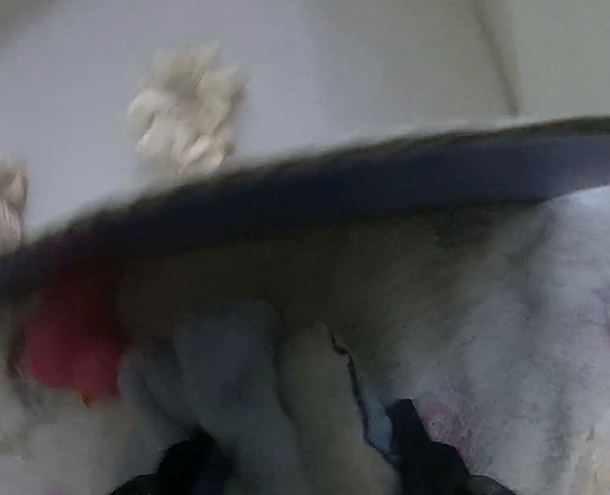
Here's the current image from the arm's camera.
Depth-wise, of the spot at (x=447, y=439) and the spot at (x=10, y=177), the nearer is the spot at (x=447, y=439).
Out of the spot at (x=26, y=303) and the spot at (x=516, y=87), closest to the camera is the spot at (x=516, y=87).
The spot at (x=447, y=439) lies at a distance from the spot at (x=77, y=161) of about 19.7 cm.
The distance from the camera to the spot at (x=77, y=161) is 17.5 cm.
